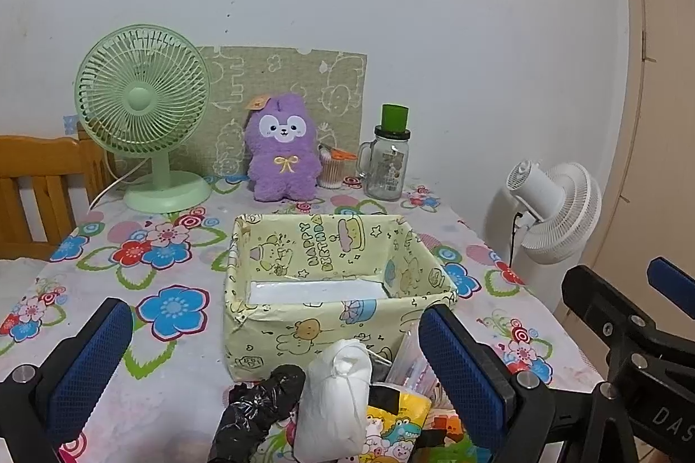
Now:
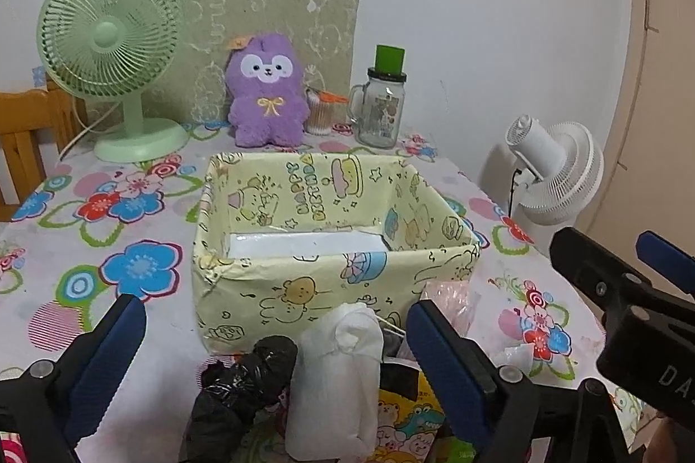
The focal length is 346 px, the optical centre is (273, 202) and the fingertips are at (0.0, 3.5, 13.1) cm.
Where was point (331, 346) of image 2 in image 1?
[330, 371]
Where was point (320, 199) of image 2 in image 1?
[328, 253]
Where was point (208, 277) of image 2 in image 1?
[237, 319]
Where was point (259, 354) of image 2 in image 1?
[275, 379]
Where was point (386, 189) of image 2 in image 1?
[386, 243]
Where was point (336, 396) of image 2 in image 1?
[334, 411]
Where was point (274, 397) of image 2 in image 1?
[286, 413]
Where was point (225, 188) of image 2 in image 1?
[247, 244]
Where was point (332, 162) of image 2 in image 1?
[338, 222]
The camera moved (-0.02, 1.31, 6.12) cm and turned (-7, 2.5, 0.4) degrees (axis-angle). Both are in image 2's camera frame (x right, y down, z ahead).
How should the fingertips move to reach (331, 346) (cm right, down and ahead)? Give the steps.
In image 1: (330, 371)
Lens distortion: too large to triangulate
Estimated depth: about 17.3 cm
Right of the camera: about 3.1 cm
Down from the camera: about 7.7 cm
From the fingertips = (right, down, depth) - fingertips = (3.1, 7.7, 17.3) - (0.0, 3.5, 13.1) = (3.1, 4.2, 4.2) cm
Would the fingertips close on that exact spot? no
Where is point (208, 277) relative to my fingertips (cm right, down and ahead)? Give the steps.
In image 1: (237, 319)
Lens distortion: small
Without the rotation = (237, 319) rotated by (7, -2.5, -0.4) degrees = (224, 274)
Disparity in x = 224 - 208 = 16 px
Pixels from centre = 224 - 273 = -49 px
Depth = (focal length * move right - pixels from centre * move ahead) / disparity = (346 * (-0.02) - (-49) * 6.12) / 16 = (-6.92 - (-299.88)) / 16 = 292.96 / 16 = 18.3 cm
Right of the camera: about -3.6 cm
Down from the camera: about 4.1 cm
From the fingertips = (right, down, depth) - fingertips = (-3.6, 4.1, 18.3) - (0.0, 3.5, 13.1) = (-3.6, 0.6, 5.2) cm
Would the fingertips close on that exact spot? no
